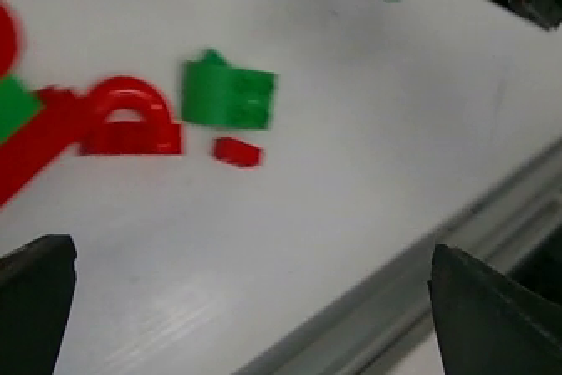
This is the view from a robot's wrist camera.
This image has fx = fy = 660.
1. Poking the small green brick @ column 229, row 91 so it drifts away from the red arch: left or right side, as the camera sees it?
left
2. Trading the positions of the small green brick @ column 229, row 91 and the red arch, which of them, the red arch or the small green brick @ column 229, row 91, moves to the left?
the small green brick
